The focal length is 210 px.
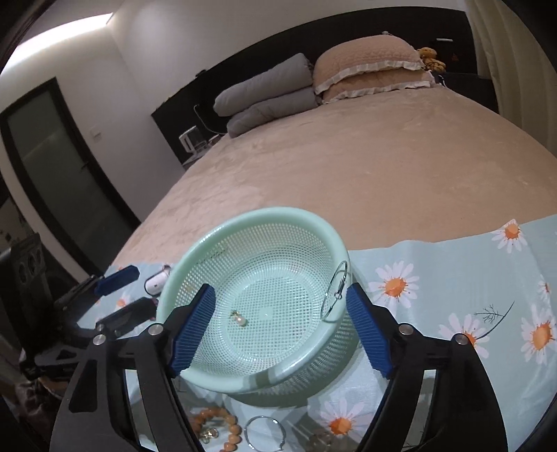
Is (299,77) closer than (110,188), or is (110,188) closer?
(299,77)

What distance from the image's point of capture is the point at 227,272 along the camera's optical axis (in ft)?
0.961

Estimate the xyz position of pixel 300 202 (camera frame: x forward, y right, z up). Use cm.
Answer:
(38.3, 4.1, 5.1)

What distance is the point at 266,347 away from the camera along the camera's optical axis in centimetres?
21.0

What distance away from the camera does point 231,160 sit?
2.690 feet

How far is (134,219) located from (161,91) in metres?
1.322

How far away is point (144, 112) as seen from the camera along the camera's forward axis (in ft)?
5.575

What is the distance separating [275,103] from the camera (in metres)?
1.076

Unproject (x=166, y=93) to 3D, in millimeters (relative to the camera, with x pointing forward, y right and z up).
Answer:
(1598, -1110, 1381)

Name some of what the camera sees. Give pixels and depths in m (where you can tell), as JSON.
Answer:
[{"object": "mint green mesh basket", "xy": [244, 223]}, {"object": "white earbud case", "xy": [157, 280], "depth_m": 0.352}, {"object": "pearl earring", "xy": [239, 319], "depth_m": 0.247}, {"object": "thin silver hoop", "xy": [335, 292]}, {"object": "cloth", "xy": [453, 278], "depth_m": 0.163}, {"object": "silver ring", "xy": [265, 433]}]

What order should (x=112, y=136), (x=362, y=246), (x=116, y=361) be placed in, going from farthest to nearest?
(x=112, y=136) > (x=362, y=246) > (x=116, y=361)

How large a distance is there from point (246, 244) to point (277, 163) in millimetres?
352

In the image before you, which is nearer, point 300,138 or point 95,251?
point 300,138

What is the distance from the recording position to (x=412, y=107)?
0.548 metres

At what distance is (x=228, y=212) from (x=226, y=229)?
7.86 inches

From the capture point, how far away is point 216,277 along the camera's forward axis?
0.285m

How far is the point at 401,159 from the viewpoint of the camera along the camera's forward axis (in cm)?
35.7

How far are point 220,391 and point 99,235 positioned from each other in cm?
188.8
